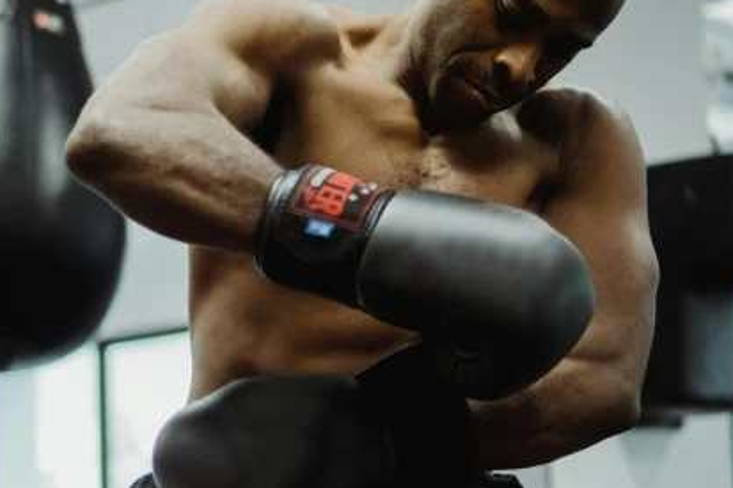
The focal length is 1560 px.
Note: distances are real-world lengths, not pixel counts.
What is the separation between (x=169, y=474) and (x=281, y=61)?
52 centimetres

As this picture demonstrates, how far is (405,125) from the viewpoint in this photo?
176 centimetres

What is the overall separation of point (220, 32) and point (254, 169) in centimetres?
27

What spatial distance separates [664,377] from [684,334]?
111 millimetres

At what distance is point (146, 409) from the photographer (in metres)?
9.38

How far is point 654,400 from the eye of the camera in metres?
3.13

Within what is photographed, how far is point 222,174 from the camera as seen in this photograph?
57.0 inches

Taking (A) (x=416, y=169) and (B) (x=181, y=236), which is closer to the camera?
(B) (x=181, y=236)

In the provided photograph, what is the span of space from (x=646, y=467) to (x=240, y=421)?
80.8 inches

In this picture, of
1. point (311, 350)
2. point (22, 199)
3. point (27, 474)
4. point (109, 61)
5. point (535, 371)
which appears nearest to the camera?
point (535, 371)

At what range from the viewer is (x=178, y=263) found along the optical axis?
9.07 m

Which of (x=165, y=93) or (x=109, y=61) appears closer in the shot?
(x=165, y=93)

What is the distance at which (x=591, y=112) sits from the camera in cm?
187

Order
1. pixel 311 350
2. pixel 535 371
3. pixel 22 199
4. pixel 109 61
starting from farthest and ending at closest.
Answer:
pixel 109 61 → pixel 22 199 → pixel 311 350 → pixel 535 371

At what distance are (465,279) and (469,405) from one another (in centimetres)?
34

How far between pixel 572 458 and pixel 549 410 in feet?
4.97

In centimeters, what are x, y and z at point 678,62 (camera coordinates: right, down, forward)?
(72, -42, 361)

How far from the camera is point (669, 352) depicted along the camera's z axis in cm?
314

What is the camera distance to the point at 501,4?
1655mm

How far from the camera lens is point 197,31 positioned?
5.44 ft

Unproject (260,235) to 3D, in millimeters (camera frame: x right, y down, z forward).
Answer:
(-96, -8, 1408)

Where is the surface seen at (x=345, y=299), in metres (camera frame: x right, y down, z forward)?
(-0.02, 0.05, 1.39)

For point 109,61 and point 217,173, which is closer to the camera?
point 217,173
